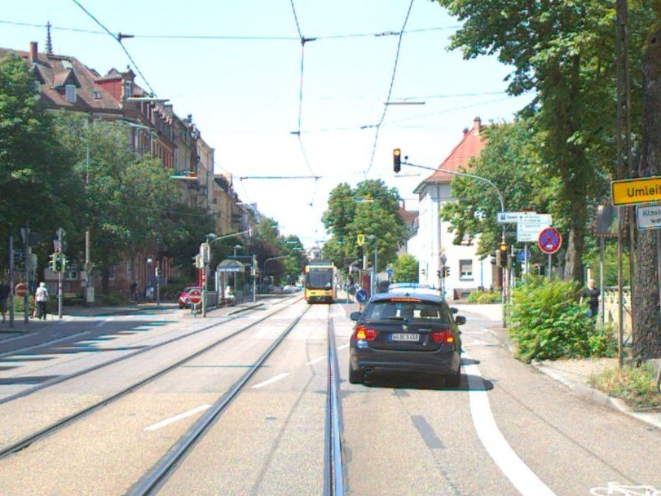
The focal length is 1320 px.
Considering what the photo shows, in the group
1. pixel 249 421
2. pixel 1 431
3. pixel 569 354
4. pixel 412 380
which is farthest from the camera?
pixel 569 354

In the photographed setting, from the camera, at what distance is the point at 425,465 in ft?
37.3

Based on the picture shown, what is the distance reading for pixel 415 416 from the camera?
15541 millimetres

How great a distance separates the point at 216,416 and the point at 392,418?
6.93 feet

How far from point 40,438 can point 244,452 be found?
101 inches

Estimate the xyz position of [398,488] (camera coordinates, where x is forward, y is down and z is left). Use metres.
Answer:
(10.01, 1.75, -0.52)

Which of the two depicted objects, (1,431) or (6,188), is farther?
(6,188)

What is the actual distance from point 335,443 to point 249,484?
9.64 feet

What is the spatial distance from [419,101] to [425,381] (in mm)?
33348

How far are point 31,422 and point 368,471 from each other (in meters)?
5.59

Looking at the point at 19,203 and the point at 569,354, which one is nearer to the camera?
the point at 569,354

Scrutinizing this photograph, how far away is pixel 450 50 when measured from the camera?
33.1 m

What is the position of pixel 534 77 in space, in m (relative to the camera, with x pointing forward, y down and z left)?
(28.34, -3.49, -4.40)

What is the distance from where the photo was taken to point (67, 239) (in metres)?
76.9

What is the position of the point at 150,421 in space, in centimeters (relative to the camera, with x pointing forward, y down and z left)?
(1499, 188, 205)

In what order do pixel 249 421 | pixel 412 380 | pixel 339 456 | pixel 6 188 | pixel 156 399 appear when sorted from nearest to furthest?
pixel 339 456 < pixel 249 421 < pixel 156 399 < pixel 412 380 < pixel 6 188

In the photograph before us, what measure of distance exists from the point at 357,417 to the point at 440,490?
18.2 ft

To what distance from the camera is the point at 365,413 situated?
52.1 feet

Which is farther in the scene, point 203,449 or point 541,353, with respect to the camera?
point 541,353

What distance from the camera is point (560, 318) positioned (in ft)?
95.1

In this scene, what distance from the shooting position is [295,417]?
1531 cm

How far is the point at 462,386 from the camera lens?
20.6 m

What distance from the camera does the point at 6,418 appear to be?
15.5 meters
